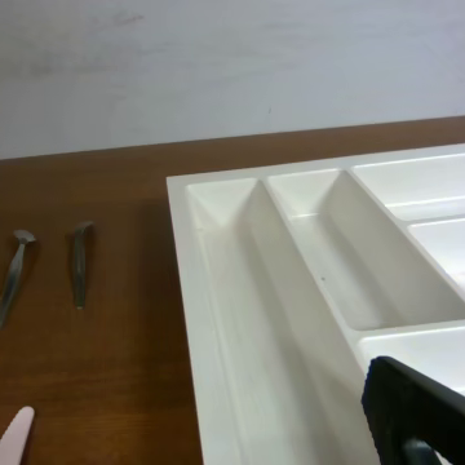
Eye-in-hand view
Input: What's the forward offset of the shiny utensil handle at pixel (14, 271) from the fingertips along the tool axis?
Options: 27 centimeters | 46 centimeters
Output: 27 centimeters
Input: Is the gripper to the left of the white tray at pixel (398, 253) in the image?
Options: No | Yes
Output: Yes
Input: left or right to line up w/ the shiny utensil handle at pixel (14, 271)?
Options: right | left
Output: left
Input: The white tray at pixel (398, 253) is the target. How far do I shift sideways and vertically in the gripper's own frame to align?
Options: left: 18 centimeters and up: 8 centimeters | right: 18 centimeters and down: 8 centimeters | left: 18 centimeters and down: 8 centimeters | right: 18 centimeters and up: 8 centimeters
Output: right: 18 centimeters and down: 8 centimeters
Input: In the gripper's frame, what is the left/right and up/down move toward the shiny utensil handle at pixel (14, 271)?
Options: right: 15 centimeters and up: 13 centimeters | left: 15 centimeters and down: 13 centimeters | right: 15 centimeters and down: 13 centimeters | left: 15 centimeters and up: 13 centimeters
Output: left: 15 centimeters and down: 13 centimeters
